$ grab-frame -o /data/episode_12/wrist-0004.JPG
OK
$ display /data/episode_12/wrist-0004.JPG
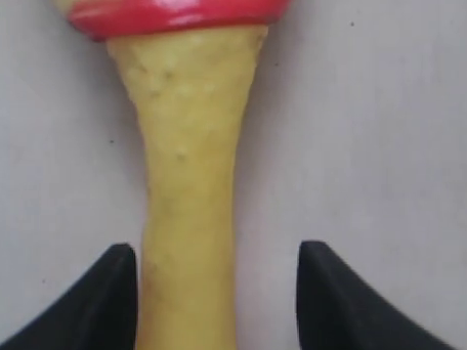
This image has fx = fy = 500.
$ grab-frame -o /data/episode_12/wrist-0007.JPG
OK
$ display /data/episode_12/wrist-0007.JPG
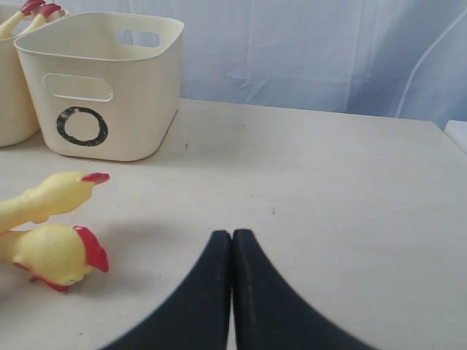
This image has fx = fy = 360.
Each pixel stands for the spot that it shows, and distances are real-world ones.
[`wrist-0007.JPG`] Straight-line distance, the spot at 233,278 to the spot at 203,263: 10 millimetres.
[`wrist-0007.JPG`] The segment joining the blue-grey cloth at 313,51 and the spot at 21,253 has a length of 631 millimetres.
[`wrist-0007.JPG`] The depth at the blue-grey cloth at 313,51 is 739 millimetres.
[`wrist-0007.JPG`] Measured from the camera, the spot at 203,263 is 92 millimetres away.
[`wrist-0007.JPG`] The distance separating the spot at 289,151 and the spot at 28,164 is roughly 363 millimetres.
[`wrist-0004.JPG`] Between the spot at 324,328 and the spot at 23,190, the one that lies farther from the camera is the spot at 23,190.
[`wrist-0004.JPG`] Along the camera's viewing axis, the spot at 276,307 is 177 millimetres out.
